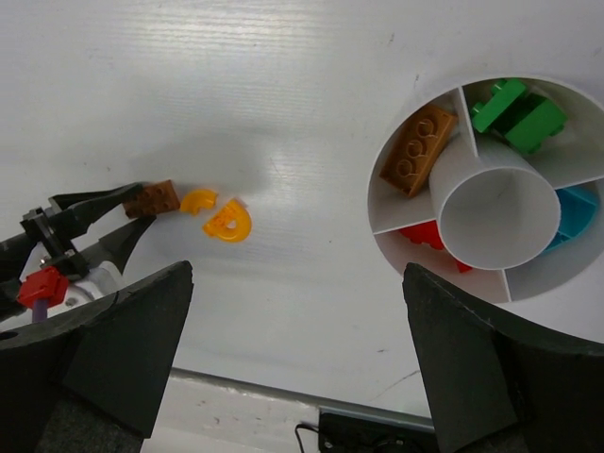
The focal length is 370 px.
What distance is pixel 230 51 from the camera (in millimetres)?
312

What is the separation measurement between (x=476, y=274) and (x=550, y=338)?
21.1cm

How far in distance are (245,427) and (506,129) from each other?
19.57 inches

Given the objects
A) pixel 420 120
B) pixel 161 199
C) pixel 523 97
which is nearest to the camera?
pixel 523 97

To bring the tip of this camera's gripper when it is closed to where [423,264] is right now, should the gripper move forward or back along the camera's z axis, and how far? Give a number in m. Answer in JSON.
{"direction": "forward", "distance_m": 0.124}

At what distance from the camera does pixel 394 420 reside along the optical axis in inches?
17.60

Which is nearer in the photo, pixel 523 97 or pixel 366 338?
pixel 523 97

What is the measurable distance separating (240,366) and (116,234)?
0.227m

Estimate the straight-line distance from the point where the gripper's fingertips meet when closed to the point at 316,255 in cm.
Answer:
22.9

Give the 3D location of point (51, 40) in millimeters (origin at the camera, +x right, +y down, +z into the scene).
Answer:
(-242, -173, 344)

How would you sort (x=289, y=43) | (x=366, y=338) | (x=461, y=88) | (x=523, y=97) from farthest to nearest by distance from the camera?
(x=366, y=338), (x=289, y=43), (x=523, y=97), (x=461, y=88)

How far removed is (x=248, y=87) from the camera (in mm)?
321

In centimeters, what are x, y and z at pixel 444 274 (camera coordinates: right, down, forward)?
(9.9, 3.7, 27.3)

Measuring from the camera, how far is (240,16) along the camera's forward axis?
29.9 centimetres

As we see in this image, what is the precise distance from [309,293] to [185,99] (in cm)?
22.9

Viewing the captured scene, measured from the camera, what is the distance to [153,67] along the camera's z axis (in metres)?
0.333

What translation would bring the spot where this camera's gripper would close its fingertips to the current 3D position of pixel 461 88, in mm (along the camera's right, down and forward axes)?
(88, -93, 53)

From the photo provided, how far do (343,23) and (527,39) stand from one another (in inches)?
5.26

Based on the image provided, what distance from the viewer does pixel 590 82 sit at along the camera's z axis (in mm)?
264

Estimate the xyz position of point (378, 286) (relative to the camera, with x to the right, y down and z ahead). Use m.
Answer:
(0.070, 0.063, 0.377)

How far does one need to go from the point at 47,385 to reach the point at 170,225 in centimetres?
35.1

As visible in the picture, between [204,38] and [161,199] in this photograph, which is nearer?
[204,38]

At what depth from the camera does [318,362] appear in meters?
0.440

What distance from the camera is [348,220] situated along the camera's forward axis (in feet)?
1.160

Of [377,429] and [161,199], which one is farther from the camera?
[377,429]

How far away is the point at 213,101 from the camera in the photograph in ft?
1.096

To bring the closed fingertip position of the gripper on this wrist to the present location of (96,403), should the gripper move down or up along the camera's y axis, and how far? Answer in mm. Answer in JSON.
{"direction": "down", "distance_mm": 23}
